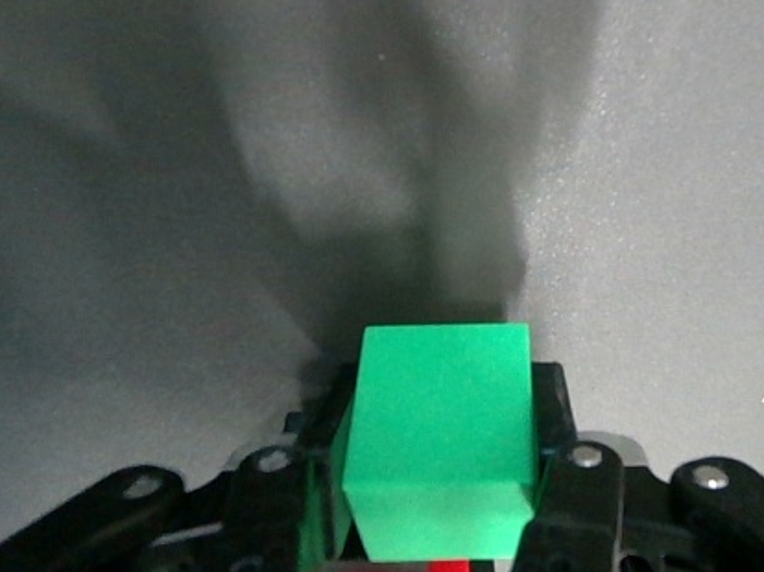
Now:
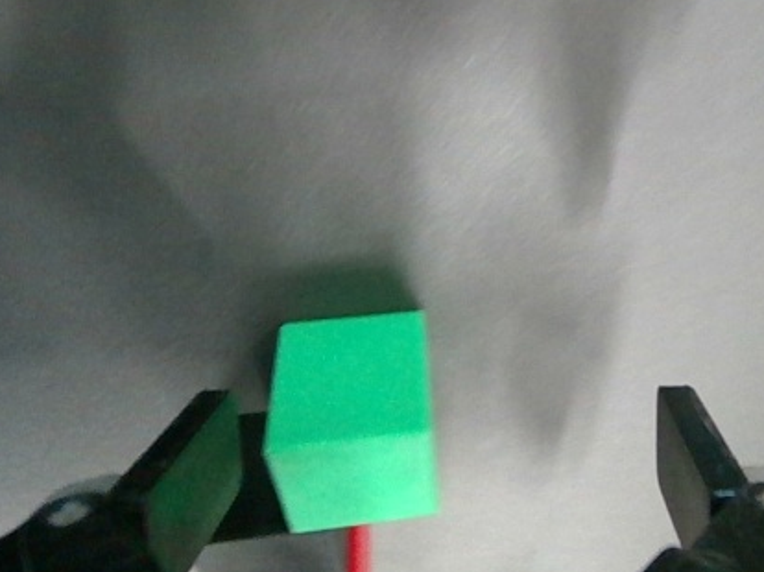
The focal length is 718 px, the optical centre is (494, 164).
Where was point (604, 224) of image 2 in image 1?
[711, 177]
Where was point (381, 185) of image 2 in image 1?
[468, 143]
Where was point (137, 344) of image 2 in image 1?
[207, 335]
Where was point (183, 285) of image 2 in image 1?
[255, 267]
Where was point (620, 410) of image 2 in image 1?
[722, 387]
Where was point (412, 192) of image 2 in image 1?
[503, 150]
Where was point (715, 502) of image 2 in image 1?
on the gripper
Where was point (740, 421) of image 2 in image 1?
out of view
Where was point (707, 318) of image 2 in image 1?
out of view
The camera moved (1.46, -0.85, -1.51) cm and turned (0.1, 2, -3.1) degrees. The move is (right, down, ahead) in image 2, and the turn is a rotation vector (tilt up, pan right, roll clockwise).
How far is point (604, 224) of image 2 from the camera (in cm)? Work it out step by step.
Match in image 1: (711, 177)
Lens distortion: small
Without the rotation = (711, 177) rotated by (-0.1, -2, 3.1) degrees = (683, 189)
Shift in x = 683 - 604 = 79 px
Pixels from centre = 683 - 494 = 189 px
Depth = (focal length * move right - pixels from centre * move ahead) / shift = (718 * 1.46 - 189 * (-1.51)) / 79 = (1048.28 - (-285.39)) / 79 = 1333.67 / 79 = 16.9 cm
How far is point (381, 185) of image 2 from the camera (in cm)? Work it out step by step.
Match in image 1: (468, 143)
Lens distortion: small
Without the rotation = (468, 143) rotated by (-0.1, -2, 3.1) degrees = (444, 142)
Shift in x = 444 - 381 = 63 px
Pixels from centre = 444 - 494 = -50 px
Depth = (focal length * move right - pixels from centre * move ahead) / shift = (718 * 1.46 - (-50) * (-1.51)) / 63 = (1048.28 - 75.5) / 63 = 972.78 / 63 = 15.4 cm
